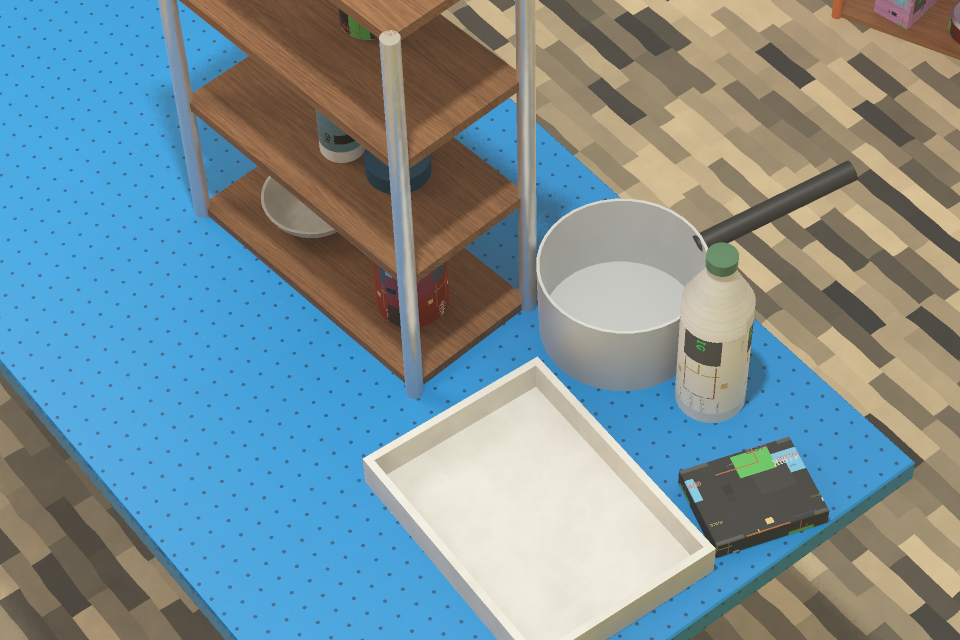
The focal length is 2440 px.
What's the depth of the pot located at (636,281) in this frame in feet? Roughly is fine. Digits only. -> 8
Which one's further back, the point at (506,60) or the box located at (753,497)? -> point at (506,60)
Which is closer to the camera if you compare the point at (101,28) and the bottle located at (715,339)? -> bottle located at (715,339)
Which is nearer to us in this shot, the point at (818,556) or the point at (622,489)? -> point at (622,489)
What's the depth of the tray located at (538,513) in this frame in feet? Roughly is fine. Digits only. -> 8
Give me the range from the camera to the point at (201,162). Answer in feet. Roughly is fine. Digits only. -> 8
Tell me the distance from the viewpoint to the point at (509,479). Answer in feet. Roughly is fine. Digits only. -> 8
